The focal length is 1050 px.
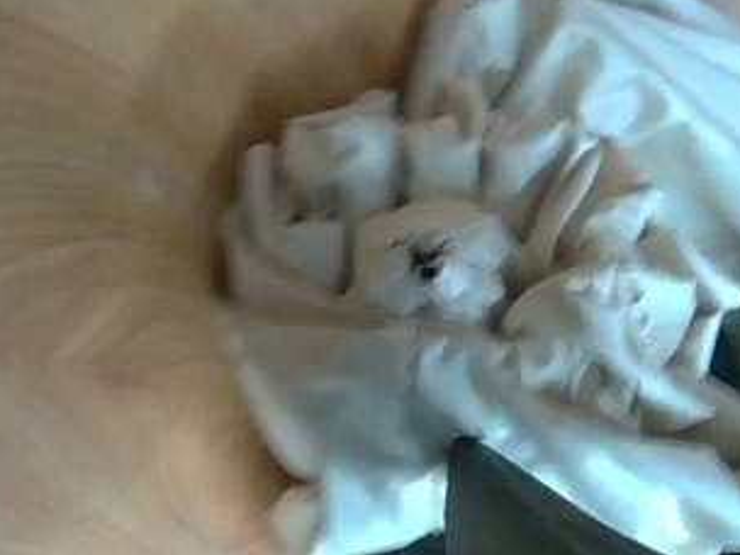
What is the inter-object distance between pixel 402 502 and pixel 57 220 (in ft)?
0.223

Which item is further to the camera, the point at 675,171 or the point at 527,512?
the point at 675,171

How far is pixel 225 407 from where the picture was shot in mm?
199

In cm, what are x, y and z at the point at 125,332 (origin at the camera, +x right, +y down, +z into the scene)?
(-3.9, 0.9, 16.2)

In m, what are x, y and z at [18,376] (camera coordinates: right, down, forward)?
(-0.051, 0.014, 0.147)

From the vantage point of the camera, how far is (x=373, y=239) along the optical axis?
0.160 meters

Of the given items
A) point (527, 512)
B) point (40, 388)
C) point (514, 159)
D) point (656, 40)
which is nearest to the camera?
point (527, 512)

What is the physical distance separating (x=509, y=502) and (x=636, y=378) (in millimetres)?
47

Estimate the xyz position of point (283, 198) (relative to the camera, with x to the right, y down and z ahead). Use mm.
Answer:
(-14, -12, 168)

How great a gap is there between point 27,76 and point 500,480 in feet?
0.248

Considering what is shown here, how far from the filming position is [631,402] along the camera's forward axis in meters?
0.163

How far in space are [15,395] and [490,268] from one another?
7.3cm

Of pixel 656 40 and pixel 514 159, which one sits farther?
pixel 656 40

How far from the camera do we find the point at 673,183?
20.6 cm

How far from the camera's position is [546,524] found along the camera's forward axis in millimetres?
113

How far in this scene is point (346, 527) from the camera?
168 mm

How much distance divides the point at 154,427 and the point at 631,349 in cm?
8.0

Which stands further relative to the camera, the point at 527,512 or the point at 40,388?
the point at 40,388

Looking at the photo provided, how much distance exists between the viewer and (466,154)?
0.171 m

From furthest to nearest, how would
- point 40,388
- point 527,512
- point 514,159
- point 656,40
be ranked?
point 656,40
point 514,159
point 40,388
point 527,512

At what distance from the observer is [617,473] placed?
155 mm

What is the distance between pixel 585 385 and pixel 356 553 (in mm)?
48

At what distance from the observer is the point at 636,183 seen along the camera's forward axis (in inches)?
7.05
